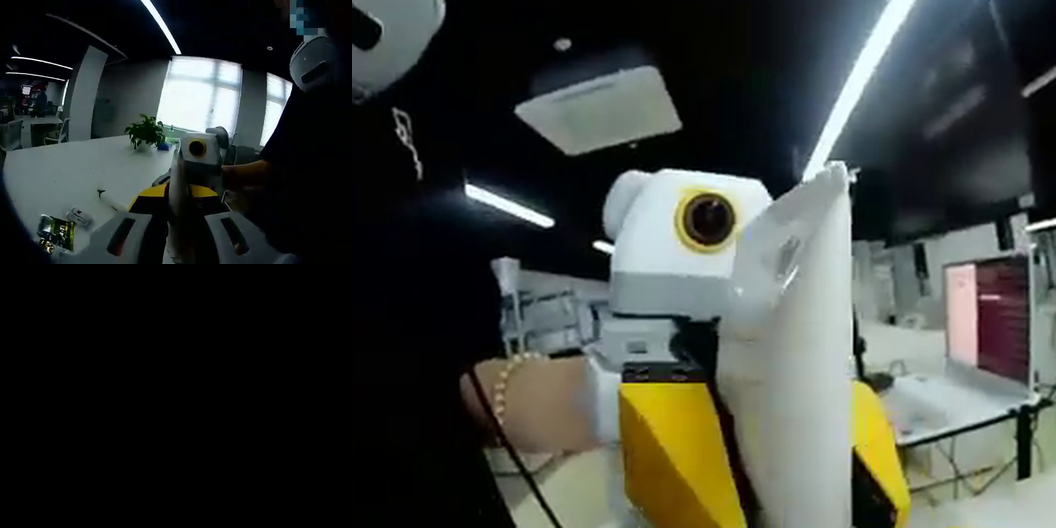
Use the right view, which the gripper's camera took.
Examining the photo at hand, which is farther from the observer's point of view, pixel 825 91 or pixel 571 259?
pixel 571 259

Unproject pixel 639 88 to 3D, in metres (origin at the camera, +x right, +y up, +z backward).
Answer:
(-0.473, 1.133, -2.545)

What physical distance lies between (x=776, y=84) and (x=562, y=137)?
1.643 meters

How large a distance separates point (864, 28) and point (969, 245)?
2.712 m

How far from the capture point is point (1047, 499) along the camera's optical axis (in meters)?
0.376

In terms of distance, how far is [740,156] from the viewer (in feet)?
13.866

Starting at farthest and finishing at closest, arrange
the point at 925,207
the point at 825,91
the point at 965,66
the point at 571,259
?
the point at 571,259 → the point at 825,91 → the point at 925,207 → the point at 965,66

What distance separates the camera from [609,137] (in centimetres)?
317.5

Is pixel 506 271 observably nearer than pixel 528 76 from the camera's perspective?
No

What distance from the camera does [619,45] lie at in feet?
7.741

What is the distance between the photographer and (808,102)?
3.232 meters

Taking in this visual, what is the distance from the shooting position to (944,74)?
0.589 m

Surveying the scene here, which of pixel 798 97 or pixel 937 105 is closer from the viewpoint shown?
pixel 937 105

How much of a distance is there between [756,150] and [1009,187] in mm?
3792

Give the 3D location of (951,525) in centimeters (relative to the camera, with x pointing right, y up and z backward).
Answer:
(32.0, -35.4, -41.3)

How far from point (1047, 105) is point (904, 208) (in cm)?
362.8

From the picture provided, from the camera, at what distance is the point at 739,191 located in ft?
0.588

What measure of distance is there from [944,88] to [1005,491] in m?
0.690

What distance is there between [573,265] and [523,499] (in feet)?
12.174

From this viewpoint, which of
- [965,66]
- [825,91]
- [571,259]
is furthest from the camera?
[571,259]

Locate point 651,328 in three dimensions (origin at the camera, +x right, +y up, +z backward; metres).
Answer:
(-0.022, -0.026, -0.174)

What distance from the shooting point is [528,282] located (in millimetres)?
5568

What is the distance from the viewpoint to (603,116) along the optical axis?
2.827 metres
